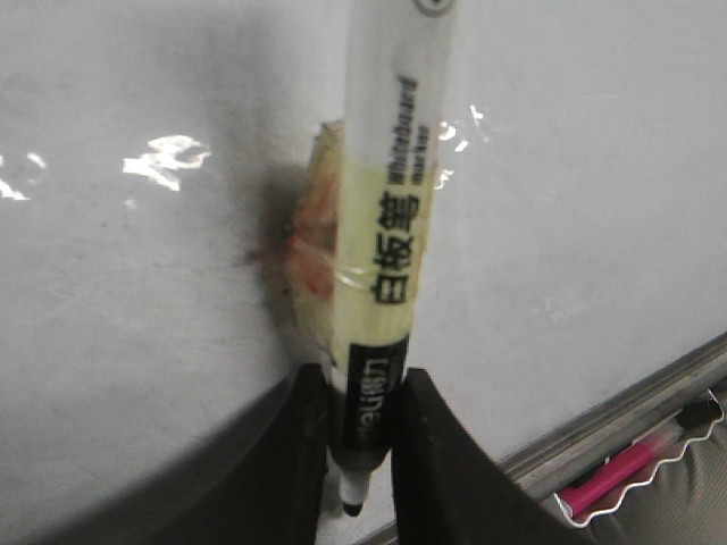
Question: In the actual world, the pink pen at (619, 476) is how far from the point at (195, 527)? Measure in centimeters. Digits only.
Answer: 39

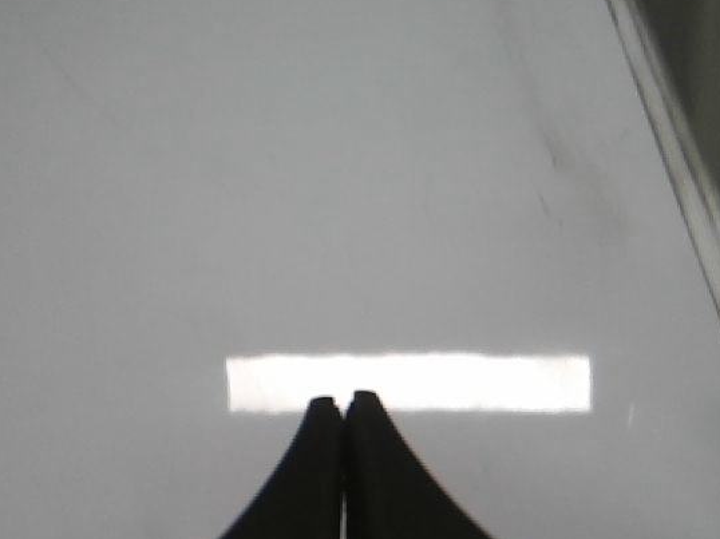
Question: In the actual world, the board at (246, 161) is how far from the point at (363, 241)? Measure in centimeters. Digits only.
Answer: 7

